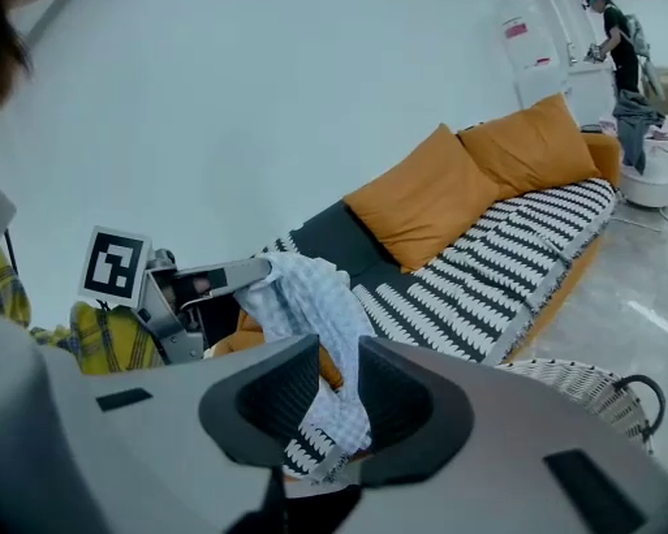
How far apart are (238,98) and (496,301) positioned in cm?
102.5

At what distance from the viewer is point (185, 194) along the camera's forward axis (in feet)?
2.07

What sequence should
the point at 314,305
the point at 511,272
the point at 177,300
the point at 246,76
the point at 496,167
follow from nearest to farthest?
the point at 177,300 → the point at 314,305 → the point at 511,272 → the point at 246,76 → the point at 496,167

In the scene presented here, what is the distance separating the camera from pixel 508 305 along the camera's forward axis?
375 mm

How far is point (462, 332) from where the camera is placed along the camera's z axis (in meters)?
0.40

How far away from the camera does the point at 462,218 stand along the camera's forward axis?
1.872 feet

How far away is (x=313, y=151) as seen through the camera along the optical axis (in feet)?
2.19

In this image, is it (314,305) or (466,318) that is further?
(466,318)

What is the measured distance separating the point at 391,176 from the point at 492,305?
509 mm

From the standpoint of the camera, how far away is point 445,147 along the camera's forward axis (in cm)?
58.1

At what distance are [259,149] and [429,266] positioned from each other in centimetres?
72.7

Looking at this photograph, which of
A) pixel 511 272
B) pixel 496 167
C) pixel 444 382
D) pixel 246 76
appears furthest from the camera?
pixel 496 167

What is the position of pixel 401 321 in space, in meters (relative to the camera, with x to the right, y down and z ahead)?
(0.180, 0.148, 0.511)

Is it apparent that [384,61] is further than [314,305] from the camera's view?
Yes

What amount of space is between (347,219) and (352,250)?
0.406 feet

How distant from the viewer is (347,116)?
0.63 metres

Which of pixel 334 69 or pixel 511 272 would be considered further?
pixel 334 69

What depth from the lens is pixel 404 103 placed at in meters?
0.63

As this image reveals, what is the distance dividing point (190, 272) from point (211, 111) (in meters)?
0.74

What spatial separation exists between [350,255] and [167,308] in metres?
0.67

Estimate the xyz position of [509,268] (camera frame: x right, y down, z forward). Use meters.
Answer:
(0.468, 0.018, 0.422)

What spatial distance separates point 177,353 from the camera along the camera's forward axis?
6.30 inches

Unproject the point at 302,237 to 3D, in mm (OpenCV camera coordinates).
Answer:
(-121, -112, 751)
